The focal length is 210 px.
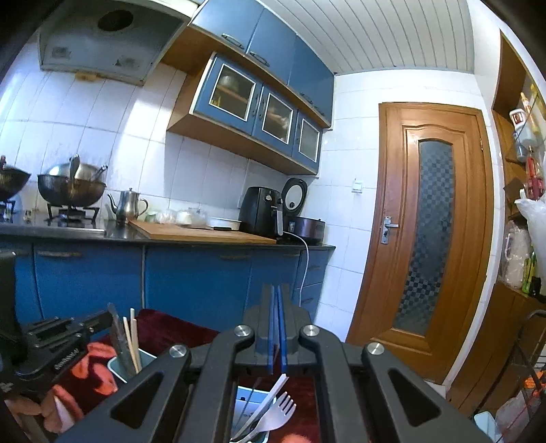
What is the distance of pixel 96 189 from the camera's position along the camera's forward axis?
0.509 m

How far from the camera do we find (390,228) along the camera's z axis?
3.930 feet

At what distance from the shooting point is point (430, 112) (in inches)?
38.03

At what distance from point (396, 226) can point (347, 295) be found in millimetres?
587

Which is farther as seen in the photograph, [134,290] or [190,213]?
[190,213]

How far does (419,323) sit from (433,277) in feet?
1.009

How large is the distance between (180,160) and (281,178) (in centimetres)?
88.8

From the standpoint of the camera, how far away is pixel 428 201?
104.3 centimetres

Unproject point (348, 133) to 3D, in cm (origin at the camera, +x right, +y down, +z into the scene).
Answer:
(58.2, -80.6, 141.8)

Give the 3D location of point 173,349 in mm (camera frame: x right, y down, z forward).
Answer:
(-38, 43, 64)

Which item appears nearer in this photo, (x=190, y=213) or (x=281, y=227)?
(x=190, y=213)

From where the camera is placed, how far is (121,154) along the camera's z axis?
790 mm

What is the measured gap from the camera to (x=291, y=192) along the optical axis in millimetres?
1512

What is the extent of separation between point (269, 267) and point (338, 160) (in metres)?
1.017

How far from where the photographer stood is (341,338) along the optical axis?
1.378m

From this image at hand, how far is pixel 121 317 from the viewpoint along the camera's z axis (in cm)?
49.8

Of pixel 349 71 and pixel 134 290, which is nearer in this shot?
pixel 134 290

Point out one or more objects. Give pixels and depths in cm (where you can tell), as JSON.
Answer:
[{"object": "fork", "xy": [278, 414], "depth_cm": 15.1}, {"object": "box", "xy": [114, 371]}, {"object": "thin utensil", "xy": [118, 336], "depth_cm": 17.3}, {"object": "white knife", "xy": [273, 392], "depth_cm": 17.8}]
